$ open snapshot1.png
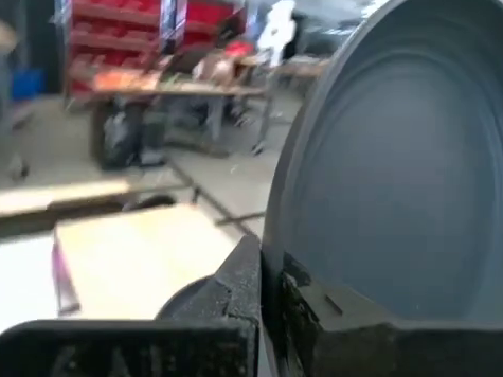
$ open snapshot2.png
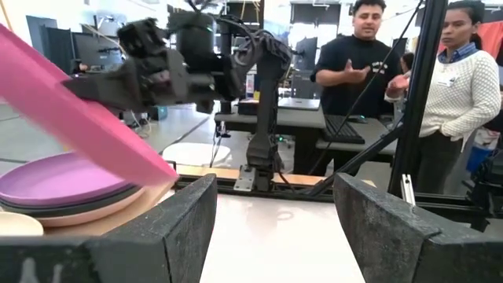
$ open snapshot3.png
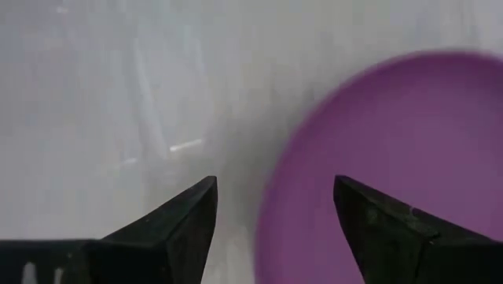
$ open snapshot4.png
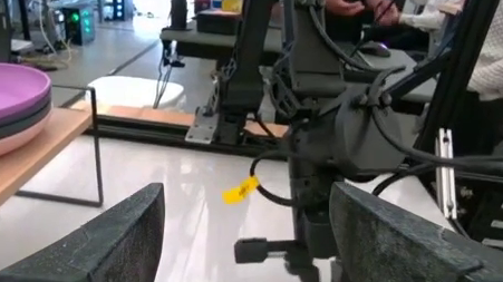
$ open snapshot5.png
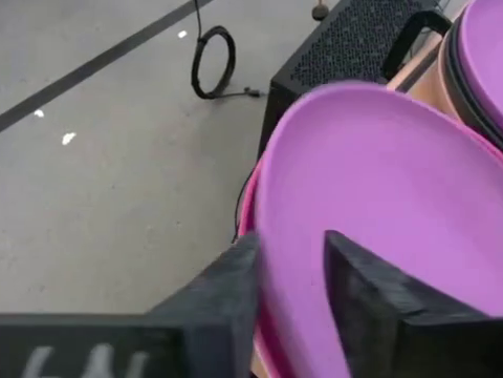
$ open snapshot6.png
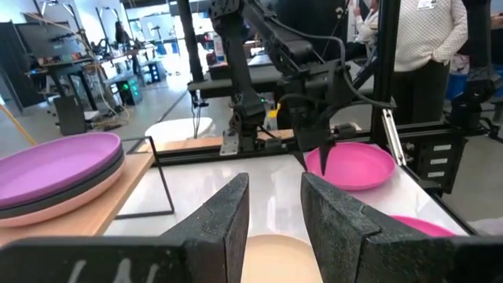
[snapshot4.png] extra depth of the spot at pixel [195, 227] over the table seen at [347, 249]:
39.5 centimetres
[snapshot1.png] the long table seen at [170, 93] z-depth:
286.3 centimetres
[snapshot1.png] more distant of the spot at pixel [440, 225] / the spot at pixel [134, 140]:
the spot at pixel [134, 140]
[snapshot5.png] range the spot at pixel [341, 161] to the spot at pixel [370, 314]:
10.8 centimetres
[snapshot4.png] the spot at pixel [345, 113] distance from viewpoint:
29.2 centimetres
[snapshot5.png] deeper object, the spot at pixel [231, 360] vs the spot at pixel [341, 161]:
the spot at pixel [341, 161]
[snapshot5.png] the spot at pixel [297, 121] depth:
15.2 centimetres
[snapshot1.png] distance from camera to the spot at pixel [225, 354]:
3.6 centimetres
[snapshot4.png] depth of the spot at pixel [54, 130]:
38.8 centimetres
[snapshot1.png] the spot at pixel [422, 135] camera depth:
15.8 centimetres
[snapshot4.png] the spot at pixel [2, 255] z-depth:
40.2 centimetres
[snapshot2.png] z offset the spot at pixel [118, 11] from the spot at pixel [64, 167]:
387.1 centimetres
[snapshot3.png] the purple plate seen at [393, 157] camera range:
15.6 centimetres
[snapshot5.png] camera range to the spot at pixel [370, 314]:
6.8 centimetres
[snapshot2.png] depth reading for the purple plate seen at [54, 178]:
39.9 centimetres
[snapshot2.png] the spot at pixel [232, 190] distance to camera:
72.7 centimetres
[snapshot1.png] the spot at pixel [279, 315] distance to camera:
8.4 centimetres
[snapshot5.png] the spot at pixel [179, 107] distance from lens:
147.9 centimetres
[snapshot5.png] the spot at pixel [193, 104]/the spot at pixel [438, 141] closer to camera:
the spot at pixel [438, 141]
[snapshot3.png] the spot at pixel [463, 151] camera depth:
15.6 centimetres
